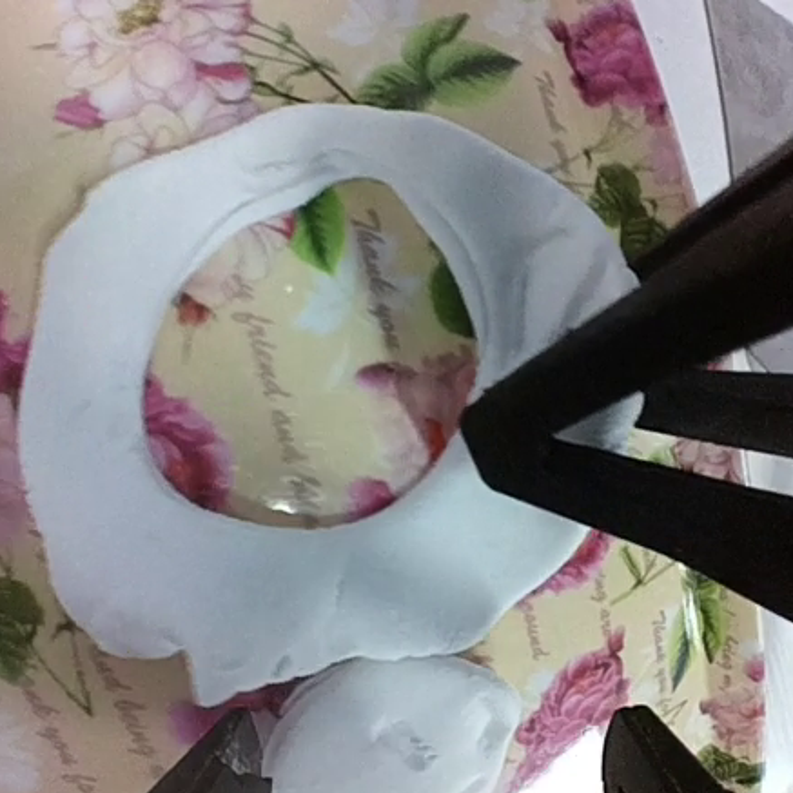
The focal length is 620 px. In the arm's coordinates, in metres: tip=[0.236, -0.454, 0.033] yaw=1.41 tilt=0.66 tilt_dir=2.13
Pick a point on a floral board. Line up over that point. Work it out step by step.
Floral board: pixel (309, 381)
Where the gripper would land: (404, 700)
Error right in the image ~ -0.015 m
Error up in the image ~ 0.058 m
Image right, in the arm's axes = (cos(yaw), sin(yaw)) = (cos(1.41), sin(1.41)) = (0.160, 0.987)
Image up, in the arm's axes = (-sin(yaw), cos(yaw)) = (-0.987, 0.160)
Move = error right * image right + error up * image up = -0.015 * (0.160, 0.987) + 0.058 * (-0.987, 0.160) = (-0.060, -0.006) m
Target = tip + move = (0.236, -0.454) + (-0.060, -0.006) = (0.176, -0.460) m
Distance to move = sqrt((-0.060)**2 + (-0.006)**2) = 0.060 m
Lined up before moving (within 0.02 m)? 0.060 >= 0.02, so no
